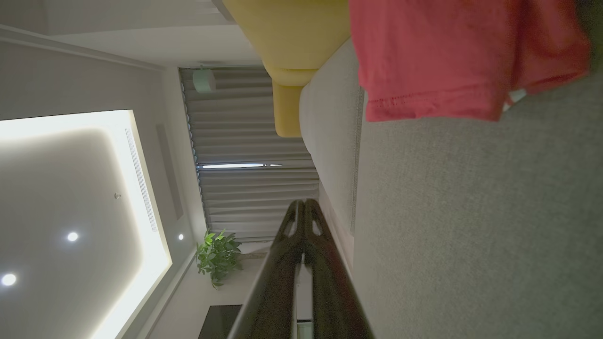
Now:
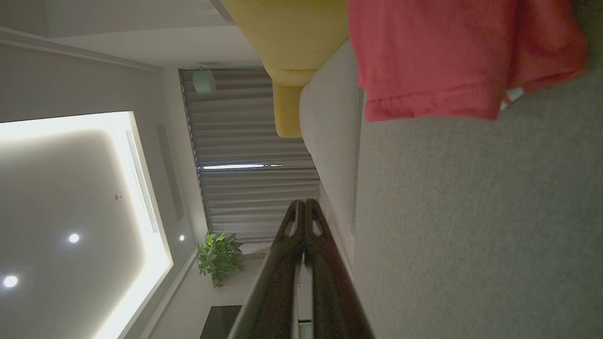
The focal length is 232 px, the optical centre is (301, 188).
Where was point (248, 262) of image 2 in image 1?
[247, 261]
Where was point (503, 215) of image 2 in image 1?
[504, 217]
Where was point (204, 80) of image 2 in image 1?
[204, 79]
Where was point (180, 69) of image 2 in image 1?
[180, 68]
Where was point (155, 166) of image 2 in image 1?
[154, 165]
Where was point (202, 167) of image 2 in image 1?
[202, 167]
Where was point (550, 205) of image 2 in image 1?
[552, 206]
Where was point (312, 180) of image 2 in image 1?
[311, 180]
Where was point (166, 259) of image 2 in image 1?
[165, 258]
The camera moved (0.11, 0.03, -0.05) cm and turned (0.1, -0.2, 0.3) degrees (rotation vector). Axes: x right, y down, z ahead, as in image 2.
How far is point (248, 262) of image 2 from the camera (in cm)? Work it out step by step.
In image 1: (247, 261)
Lens distortion: small
With the camera's turn undone = (247, 261) rotated by (-0.1, 0.2, -0.3) degrees = (248, 262)
Shift in x = 248 - 248 = 0 px, too small to triangulate
Estimated depth ≈ 381.5 cm
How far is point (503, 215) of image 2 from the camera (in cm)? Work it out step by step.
In image 1: (504, 217)
Lens distortion: small
With the camera's turn undone = (504, 217) rotated by (-0.1, 0.2, -0.3) degrees = (506, 216)
Shift in x = 506 - 503 = 3 px, too small to triangulate
Estimated depth ≈ 12.5 cm
